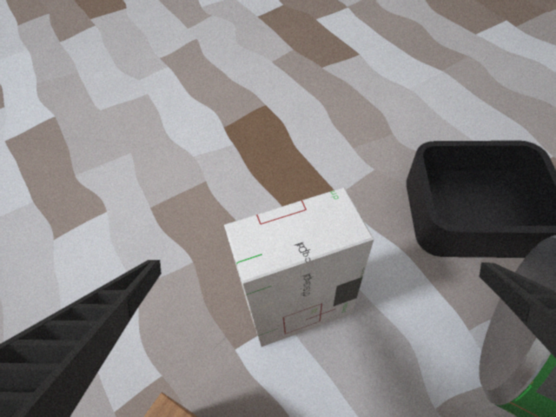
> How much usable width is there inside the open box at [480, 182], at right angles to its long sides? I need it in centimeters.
6.3
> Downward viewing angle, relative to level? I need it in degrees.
55
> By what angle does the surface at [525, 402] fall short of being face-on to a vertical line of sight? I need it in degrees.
79
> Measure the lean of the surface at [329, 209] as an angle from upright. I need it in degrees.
90
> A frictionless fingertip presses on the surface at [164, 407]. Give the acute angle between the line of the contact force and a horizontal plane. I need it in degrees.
90
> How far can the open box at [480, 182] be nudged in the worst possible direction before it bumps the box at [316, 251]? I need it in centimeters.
6.0
